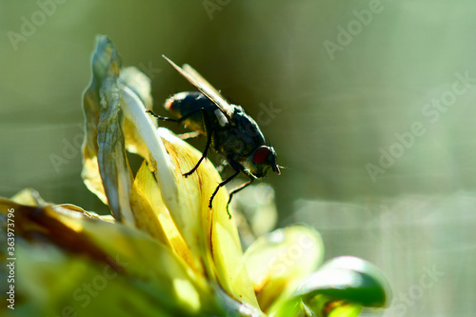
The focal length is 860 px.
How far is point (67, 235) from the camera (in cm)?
4.3
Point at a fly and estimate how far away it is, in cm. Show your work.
Pixel: (222, 129)
Opposite edges: (163, 55), (262, 175)
Size in the image = sqrt((262 - 163)**2 + (175 - 55)**2) = 156 px
Physical size ~ 1.2 cm
Depth = focal length * physical size / size in the image = 860 * 1.2 / 156 = 6.6 cm
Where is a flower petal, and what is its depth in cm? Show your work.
Pixel: (106, 135)
Opposite edges: (98, 36), (117, 219)
Size in the image = sqrt((117 - 98)**2 + (219 - 36)**2) = 184 px
Physical size ~ 1.1 cm
Depth = focal length * physical size / size in the image = 860 * 1.1 / 184 = 5.1 cm
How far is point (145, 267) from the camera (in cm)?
4.4
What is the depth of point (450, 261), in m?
0.086
